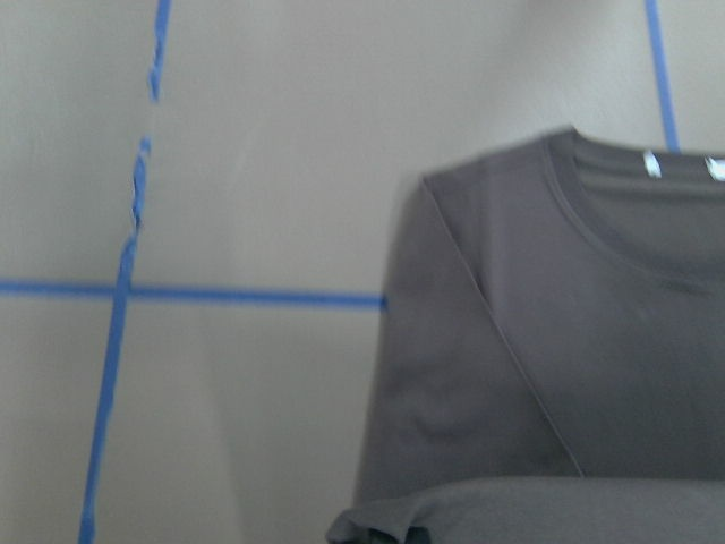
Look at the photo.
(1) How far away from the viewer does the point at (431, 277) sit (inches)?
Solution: Maybe 14.6 inches.
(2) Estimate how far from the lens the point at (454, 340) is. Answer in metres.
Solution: The depth is 0.357 metres.
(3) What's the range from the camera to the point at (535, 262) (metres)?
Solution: Roughly 0.375 metres.
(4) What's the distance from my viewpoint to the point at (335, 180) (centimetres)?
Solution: The camera is 38.7 centimetres from the point at (335, 180).
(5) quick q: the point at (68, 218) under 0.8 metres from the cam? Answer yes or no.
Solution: Yes
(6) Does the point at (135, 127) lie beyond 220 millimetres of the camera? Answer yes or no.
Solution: Yes
